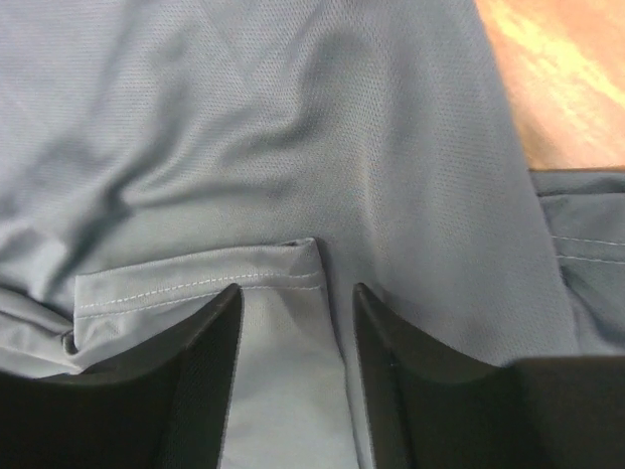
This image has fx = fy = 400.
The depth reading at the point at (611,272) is 0.133 m.
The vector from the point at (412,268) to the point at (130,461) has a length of 0.115 m.
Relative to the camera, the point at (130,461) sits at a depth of 0.063 m.
